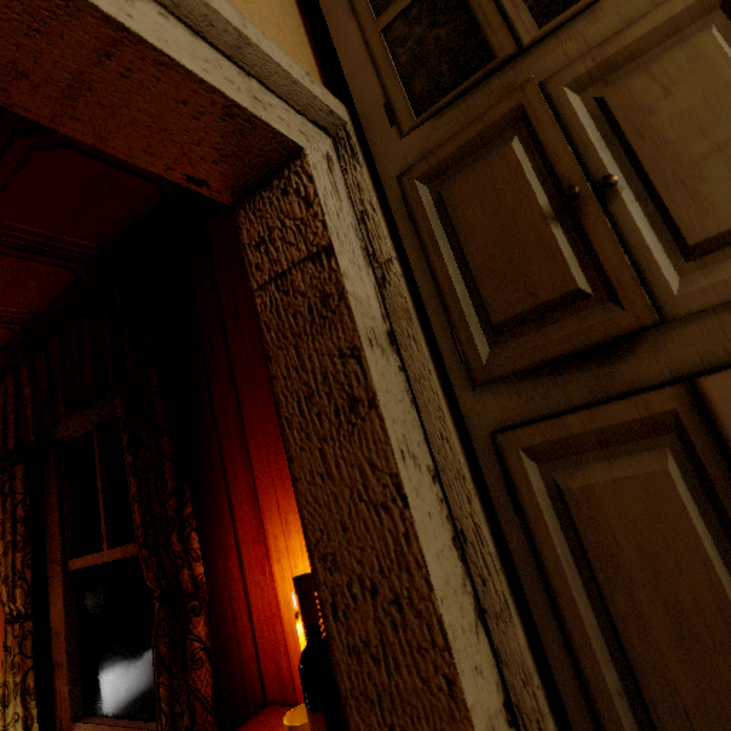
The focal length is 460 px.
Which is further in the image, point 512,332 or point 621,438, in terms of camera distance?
point 512,332

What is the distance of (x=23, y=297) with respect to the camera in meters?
2.46

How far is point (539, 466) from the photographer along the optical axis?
2.64 feet

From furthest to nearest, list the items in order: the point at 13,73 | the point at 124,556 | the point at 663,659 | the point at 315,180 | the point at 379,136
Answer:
1. the point at 124,556
2. the point at 379,136
3. the point at 315,180
4. the point at 663,659
5. the point at 13,73

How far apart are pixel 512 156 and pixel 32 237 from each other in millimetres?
2217

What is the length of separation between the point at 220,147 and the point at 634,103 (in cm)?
71

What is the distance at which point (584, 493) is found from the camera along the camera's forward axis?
0.75 metres

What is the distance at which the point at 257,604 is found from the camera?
1.78m

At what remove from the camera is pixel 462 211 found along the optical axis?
2.84ft

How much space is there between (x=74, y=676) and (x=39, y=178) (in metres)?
2.52

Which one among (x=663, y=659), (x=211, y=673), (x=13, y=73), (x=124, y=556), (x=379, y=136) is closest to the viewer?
(x=13, y=73)

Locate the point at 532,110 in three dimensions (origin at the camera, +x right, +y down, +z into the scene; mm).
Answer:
(290, -448, 790)

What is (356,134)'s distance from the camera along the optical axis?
3.42 ft

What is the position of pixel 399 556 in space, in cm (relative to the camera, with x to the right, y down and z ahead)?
(5, 29, 73)

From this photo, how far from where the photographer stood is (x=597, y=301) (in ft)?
2.45

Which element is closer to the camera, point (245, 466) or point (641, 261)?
point (641, 261)

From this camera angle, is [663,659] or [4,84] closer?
[4,84]

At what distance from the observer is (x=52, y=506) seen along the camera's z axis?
103 inches

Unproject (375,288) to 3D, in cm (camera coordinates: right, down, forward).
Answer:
(2, -16, 91)

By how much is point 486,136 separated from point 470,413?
521 millimetres

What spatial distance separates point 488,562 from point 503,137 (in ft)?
2.47

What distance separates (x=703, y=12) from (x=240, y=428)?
177 cm

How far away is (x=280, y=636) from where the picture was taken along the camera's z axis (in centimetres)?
171
